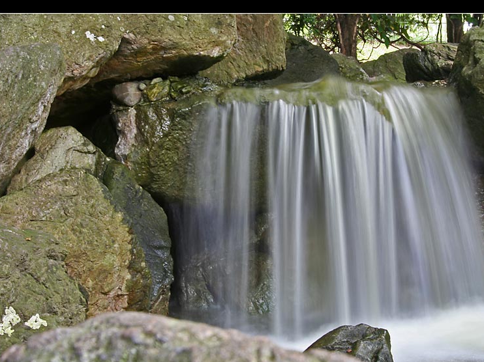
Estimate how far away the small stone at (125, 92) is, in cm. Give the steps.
Opposite edges: (111, 94), (142, 94)
True span ≈ 27.9 cm
Span in pixels = 142 - 111 = 31 px
Focal length ≈ 640 px
Depth = focal length * true span / span in pixels = 640 * 27.9 / 31 = 576.0 cm
